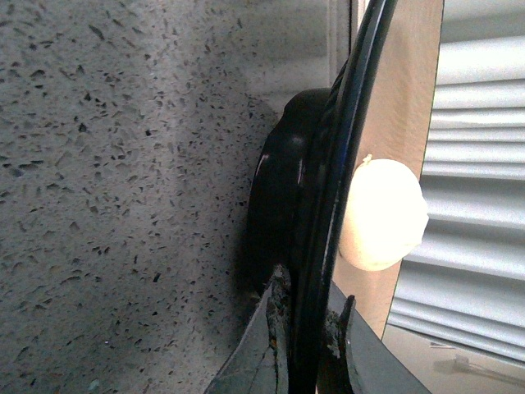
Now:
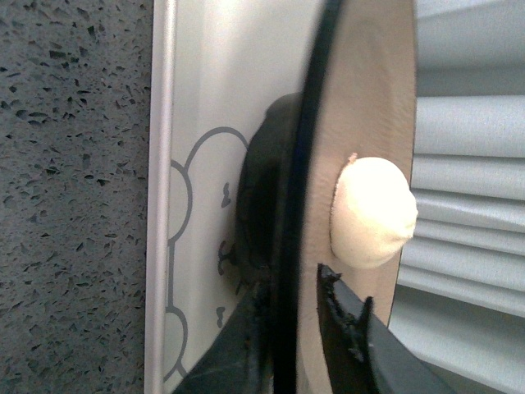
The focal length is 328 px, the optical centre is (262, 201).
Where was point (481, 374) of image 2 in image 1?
[459, 215]
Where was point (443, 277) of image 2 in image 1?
[435, 163]
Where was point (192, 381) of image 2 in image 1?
on the gripper
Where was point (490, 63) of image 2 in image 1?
[459, 21]
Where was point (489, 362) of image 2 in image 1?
[463, 208]
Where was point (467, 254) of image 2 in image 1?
[449, 146]
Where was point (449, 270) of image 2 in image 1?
[439, 158]
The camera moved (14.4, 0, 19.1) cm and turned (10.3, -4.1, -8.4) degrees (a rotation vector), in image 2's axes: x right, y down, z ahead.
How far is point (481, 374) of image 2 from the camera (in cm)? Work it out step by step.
Same point in image 1: (459, 215)
Lens distortion: small
With the camera's turn undone = (459, 215) rotated by (-10.3, 4.1, 8.4) degrees = (491, 310)
Shift in y = 310 − 374 = -64 px
Pixels from centre = 310 − 201 = 109 px
Depth = (focal length × move down − pixels from centre × move ahead) ÷ shift = (328 × 0 − 109 × 19.1) ÷ (-64) = (0 − 2081.9) ÷ (-64) = -2081.9 ÷ (-64) = 32.5 cm
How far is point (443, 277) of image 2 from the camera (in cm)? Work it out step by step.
Same point in image 1: (435, 163)
Lens distortion: small
With the camera's turn undone = (435, 163) rotated by (-10.3, 4.1, 8.4) degrees = (466, 250)
Shift in y = 250 − 277 = -27 px
Pixels from centre = 250 − 201 = 49 px
Depth = (focal length × move down − pixels from centre × move ahead) ÷ shift = (328 × 0 − 49 × 19.1) ÷ (-27) = (0 − 935.9) ÷ (-27) = -935.9 ÷ (-27) = 34.7 cm
